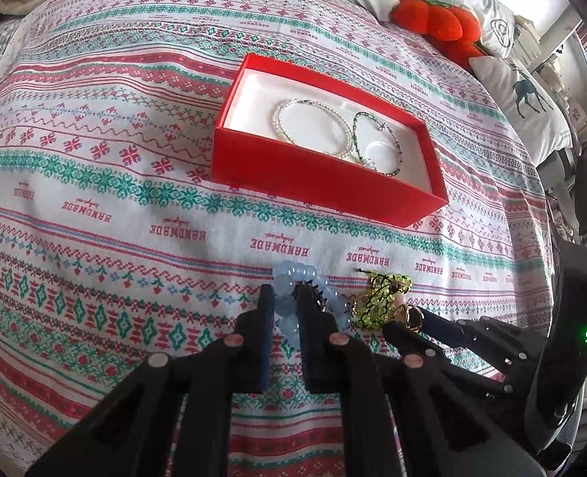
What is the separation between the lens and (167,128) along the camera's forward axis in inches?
6.26

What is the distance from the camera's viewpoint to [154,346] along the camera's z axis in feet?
0.374

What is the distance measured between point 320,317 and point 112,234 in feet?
0.436

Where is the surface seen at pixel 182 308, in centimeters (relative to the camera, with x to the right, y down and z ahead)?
(-6.5, 4.2, 13.0)

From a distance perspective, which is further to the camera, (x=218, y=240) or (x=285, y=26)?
(x=285, y=26)

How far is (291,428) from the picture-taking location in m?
0.118

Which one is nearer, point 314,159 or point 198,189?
point 314,159

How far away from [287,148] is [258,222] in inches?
2.15

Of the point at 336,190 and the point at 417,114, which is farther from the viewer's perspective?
the point at 417,114

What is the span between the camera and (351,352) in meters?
0.075

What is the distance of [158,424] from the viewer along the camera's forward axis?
4.5 cm

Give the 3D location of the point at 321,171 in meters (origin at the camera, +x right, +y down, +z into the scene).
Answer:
(0.017, -0.041, 0.147)

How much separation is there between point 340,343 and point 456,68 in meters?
0.547

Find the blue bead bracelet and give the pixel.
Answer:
(283, 285)

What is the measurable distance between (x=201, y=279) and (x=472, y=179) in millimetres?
383

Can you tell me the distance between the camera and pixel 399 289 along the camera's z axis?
18.4cm

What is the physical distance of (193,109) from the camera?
0.178 meters

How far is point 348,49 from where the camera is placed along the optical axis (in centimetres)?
27.9
